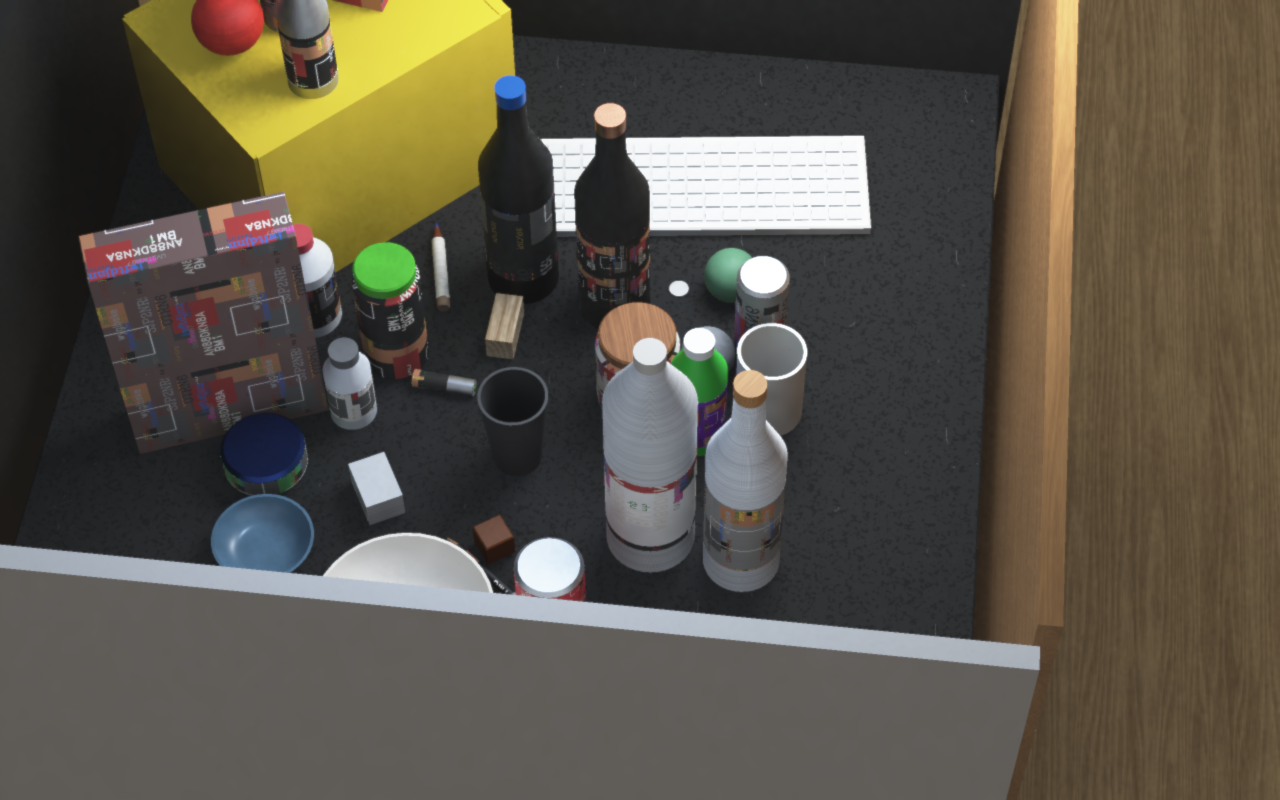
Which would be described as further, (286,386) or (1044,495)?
(286,386)

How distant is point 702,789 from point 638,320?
1.967ft

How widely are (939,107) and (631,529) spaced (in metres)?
0.695

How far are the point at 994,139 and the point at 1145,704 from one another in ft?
2.637

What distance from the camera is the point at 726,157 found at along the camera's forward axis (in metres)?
2.778

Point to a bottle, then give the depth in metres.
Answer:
(349, 385), 2.534 metres

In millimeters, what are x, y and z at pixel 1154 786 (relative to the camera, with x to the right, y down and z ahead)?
(633, 476, 3118)

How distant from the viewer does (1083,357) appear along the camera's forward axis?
3488 millimetres

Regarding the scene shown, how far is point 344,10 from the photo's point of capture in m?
2.610

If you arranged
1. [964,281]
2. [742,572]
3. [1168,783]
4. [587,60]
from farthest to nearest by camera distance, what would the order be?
[1168,783] > [587,60] > [964,281] > [742,572]

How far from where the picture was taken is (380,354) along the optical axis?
102.06 inches

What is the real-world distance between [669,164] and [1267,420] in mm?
1082

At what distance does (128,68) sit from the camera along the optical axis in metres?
2.940

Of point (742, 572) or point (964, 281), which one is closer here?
point (742, 572)

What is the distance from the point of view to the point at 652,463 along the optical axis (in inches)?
92.02

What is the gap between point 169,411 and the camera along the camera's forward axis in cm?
253.6

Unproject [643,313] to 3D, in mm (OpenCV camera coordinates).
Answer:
(4, -87, 2543)

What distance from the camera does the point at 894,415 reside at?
2603 millimetres
